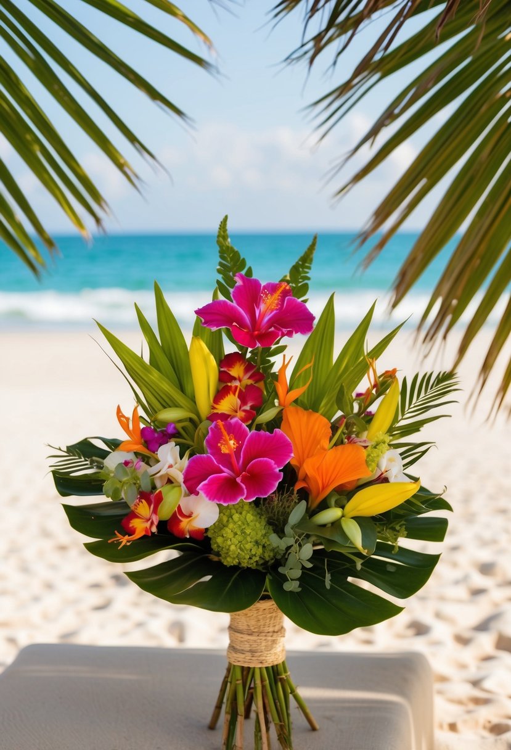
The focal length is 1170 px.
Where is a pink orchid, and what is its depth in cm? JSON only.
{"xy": [258, 313], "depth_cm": 124.9}
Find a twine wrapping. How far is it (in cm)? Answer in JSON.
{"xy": [257, 636], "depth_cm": 135.2}
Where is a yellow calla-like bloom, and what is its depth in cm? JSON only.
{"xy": [203, 375], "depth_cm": 124.6}
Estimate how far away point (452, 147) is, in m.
1.678
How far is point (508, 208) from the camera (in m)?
1.625
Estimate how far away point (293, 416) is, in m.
1.237
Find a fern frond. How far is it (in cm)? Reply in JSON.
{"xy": [228, 261], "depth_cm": 131.6}
